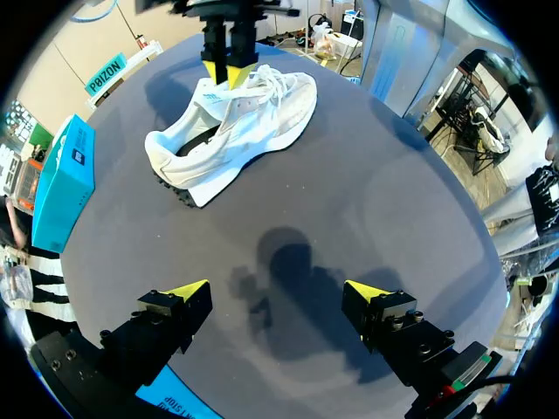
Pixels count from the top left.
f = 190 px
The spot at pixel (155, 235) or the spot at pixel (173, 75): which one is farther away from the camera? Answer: spot at pixel (173, 75)
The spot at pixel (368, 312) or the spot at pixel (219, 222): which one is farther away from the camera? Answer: spot at pixel (219, 222)
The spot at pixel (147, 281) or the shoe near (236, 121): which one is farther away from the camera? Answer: spot at pixel (147, 281)
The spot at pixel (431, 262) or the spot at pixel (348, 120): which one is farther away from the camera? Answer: spot at pixel (348, 120)
